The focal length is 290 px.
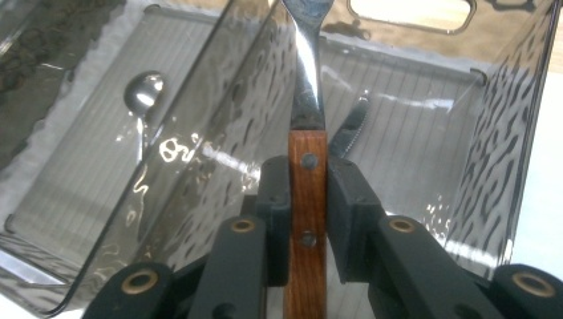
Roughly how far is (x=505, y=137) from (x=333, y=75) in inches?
5.29

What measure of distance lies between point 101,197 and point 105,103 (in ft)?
0.31

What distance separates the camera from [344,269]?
7.2cm

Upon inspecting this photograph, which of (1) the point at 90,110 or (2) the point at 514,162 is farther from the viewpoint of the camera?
(1) the point at 90,110

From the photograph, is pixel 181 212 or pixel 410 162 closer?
pixel 181 212

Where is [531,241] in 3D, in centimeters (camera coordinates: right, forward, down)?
(16.1, 18.4, 5.3)

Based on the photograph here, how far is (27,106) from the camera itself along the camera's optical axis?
237 mm

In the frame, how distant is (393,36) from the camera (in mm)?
239

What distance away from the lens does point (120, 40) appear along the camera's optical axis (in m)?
0.29

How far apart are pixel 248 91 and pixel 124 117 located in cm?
14.5

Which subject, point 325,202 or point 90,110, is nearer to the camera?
point 325,202

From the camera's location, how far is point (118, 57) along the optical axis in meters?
0.29

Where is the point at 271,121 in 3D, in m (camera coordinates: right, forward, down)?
(-0.008, 0.238, -0.031)

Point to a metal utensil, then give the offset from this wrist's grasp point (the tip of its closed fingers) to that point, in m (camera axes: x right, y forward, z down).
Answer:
[306,100], offset (-0.001, -0.027, -0.024)

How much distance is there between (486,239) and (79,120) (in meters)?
0.33

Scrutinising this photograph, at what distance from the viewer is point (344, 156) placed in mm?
221

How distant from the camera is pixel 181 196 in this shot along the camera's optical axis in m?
0.15

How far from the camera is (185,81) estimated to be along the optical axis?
171 mm
